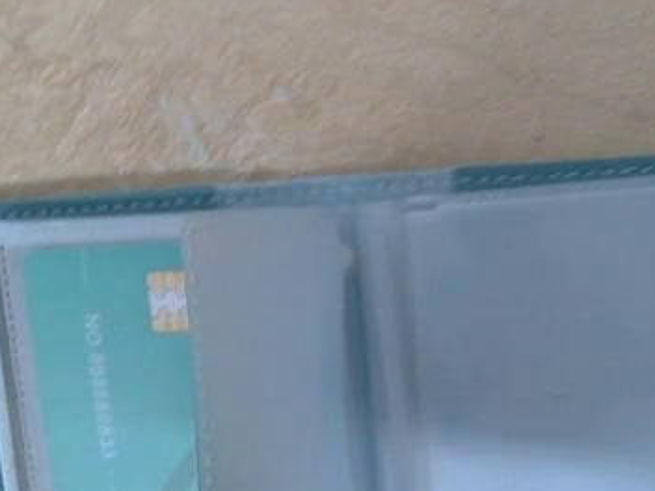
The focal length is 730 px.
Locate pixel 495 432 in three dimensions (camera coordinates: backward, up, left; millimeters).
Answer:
(-129, -34, -30)

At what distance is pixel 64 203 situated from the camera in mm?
142

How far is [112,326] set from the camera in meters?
0.132

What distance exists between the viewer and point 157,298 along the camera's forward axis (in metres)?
0.130

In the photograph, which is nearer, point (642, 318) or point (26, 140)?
point (642, 318)

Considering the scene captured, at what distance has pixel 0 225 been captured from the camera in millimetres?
135

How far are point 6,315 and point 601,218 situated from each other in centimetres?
10.8

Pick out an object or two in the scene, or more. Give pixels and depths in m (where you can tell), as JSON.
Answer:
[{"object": "frosted plastic leaf", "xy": [287, 436]}, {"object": "teal-green credit card", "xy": [101, 417], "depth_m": 0.135}, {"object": "card holder", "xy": [575, 398], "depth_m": 0.127}, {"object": "table", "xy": [315, 8], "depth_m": 0.135}]

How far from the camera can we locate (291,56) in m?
0.136

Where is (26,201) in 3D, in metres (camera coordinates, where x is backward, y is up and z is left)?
(-0.144, 0.008, 0.058)

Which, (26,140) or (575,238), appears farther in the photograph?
(26,140)

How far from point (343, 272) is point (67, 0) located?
0.237 ft

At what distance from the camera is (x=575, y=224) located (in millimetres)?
124

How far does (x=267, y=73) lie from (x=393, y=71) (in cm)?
2.3

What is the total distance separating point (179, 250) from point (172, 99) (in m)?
0.030

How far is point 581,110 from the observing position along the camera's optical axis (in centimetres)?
13.0

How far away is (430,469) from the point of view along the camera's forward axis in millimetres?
130
